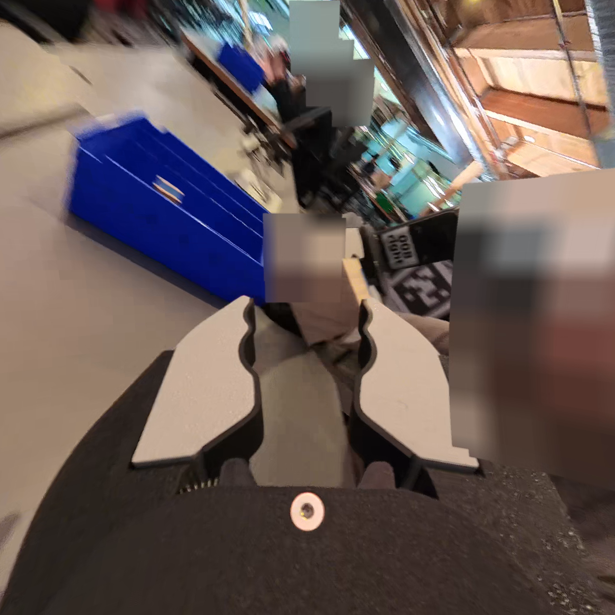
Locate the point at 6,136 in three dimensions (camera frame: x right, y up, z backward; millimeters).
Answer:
(-392, 221, -374)

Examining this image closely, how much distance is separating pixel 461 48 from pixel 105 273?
6.327m

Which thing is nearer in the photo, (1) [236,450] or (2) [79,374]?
(1) [236,450]

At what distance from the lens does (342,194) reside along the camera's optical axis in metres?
5.051

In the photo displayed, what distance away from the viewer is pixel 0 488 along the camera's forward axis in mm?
186

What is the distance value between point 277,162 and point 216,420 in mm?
1712

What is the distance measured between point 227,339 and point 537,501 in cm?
9.0

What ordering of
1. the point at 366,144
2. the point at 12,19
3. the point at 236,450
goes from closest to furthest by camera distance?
1. the point at 236,450
2. the point at 12,19
3. the point at 366,144

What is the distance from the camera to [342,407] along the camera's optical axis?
67.1 centimetres

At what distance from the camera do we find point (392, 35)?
483.9 centimetres

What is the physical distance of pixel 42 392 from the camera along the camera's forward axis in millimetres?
234

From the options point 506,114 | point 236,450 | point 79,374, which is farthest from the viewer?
point 506,114

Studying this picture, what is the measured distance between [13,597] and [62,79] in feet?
2.673

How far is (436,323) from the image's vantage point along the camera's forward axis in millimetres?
524

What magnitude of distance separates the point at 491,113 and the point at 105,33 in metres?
5.620

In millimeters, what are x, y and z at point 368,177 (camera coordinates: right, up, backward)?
(1097, 2308, -5060)

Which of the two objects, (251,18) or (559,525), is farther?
(251,18)

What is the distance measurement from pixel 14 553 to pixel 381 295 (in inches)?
12.66

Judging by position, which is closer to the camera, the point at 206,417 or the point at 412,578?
the point at 412,578

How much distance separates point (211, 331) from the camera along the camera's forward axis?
0.331 ft

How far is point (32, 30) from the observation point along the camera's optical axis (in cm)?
77.5

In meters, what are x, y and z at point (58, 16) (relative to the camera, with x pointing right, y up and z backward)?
(-0.856, 0.998, -1.002)

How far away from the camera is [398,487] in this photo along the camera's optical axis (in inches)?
2.59
